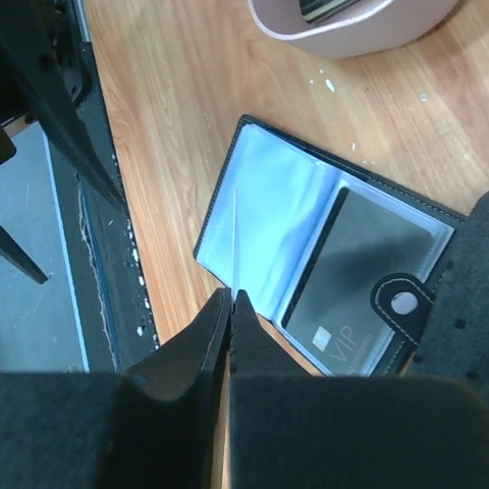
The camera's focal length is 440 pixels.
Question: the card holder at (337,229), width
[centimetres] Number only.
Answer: 10.0

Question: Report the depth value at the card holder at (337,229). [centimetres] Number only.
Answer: 22.2

